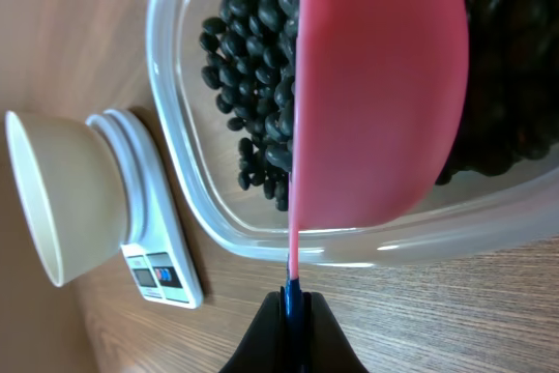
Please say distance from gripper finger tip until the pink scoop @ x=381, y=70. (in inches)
Around 2.6 in.
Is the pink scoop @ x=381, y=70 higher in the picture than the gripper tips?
Yes.
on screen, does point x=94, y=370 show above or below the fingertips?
Below.
